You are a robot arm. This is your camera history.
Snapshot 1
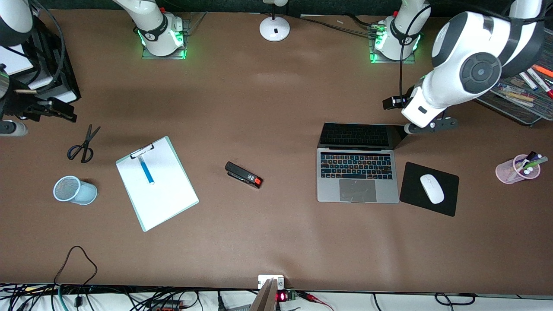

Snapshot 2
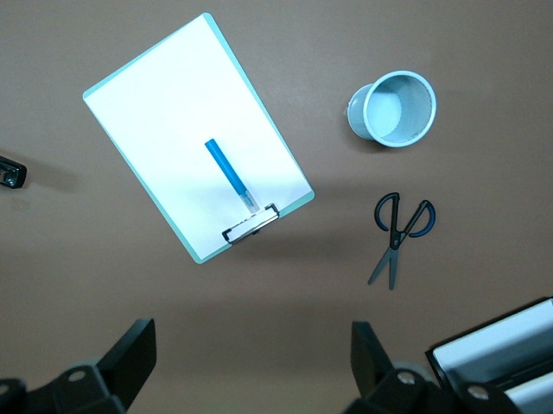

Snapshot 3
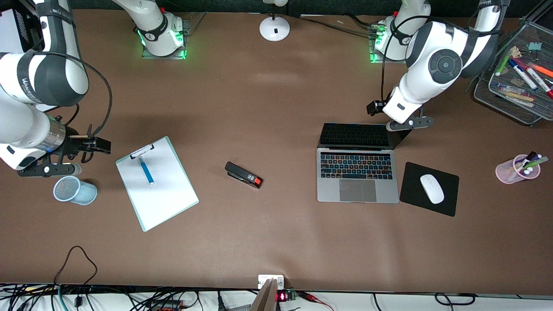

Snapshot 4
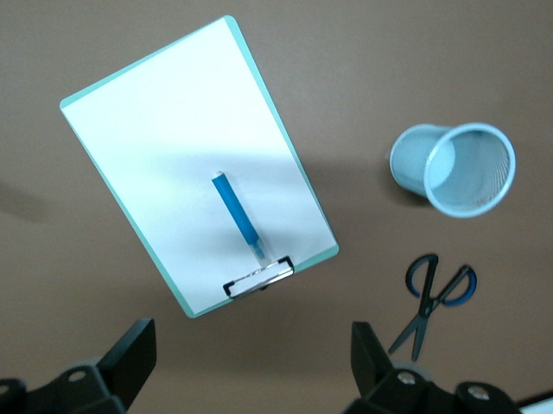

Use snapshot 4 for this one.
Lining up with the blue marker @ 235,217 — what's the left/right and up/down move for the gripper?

Left 3.9 centimetres, then up 2.2 centimetres

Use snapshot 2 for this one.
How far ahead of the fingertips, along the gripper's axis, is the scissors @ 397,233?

37.0 centimetres

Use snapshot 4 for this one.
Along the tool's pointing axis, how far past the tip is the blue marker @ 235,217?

24.4 centimetres

